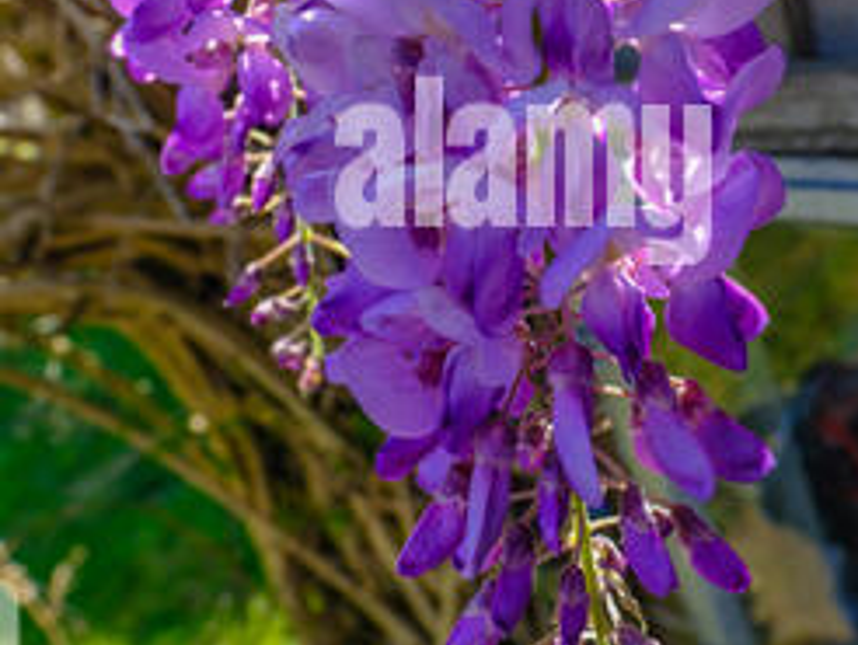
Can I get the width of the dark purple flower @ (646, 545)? 0.006 meters, roughly.
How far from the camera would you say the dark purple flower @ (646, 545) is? Somewhere near 0.296 meters.
